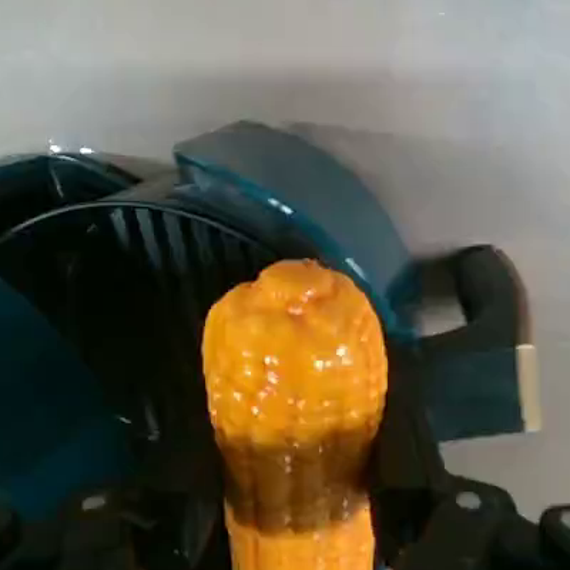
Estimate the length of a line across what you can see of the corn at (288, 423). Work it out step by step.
Real span ≈ 3.7 cm
Edges: (211, 423), (379, 423)
Span in the image = 379 - 211 = 168 px
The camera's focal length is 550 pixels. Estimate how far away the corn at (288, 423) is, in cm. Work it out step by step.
Distance from the camera = focal length × real span / span in the image = 550 × 3.7 / 168 = 12.1 cm
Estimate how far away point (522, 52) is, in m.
0.268
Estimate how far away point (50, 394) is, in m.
0.182
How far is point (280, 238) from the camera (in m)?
0.206
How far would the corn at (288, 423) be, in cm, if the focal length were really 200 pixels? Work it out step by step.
Distance from the camera = focal length × real span / span in the image = 200 × 3.7 / 168 = 4.4 cm
